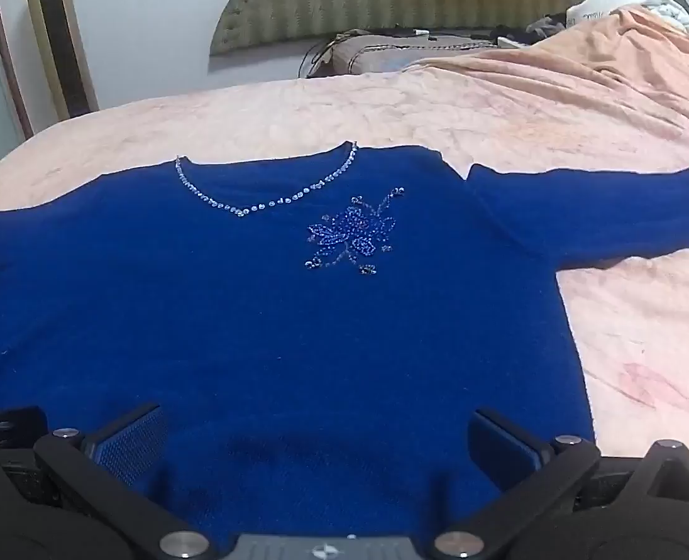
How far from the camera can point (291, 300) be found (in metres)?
0.271

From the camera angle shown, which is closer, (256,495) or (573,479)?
(573,479)

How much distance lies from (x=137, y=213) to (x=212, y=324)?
0.189 metres

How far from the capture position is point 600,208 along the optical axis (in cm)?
32.6

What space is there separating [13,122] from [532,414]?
1.779m

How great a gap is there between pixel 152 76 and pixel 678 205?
155.0 centimetres

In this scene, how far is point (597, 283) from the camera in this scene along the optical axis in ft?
0.864

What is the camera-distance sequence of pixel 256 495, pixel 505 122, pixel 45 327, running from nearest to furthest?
pixel 256 495 < pixel 45 327 < pixel 505 122

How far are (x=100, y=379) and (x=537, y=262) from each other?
0.264m

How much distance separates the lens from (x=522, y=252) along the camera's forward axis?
0.285 m

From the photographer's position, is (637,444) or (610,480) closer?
(610,480)

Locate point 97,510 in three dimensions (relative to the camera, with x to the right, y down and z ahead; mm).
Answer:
(-38, 36, 59)

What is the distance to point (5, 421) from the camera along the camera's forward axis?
0.150 meters

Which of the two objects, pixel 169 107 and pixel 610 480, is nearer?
pixel 610 480

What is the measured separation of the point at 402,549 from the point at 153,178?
45.8cm

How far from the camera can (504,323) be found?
23.8 centimetres

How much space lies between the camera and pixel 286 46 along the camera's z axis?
1425mm

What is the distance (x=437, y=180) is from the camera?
0.372 metres

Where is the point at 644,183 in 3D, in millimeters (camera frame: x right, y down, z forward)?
(276, -91, 361)

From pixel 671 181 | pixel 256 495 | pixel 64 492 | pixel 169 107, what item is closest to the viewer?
pixel 64 492

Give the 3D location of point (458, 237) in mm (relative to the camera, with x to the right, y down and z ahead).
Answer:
(76, -28, 308)

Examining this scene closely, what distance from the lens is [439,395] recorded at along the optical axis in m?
0.205

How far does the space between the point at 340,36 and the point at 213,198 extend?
4.016 ft
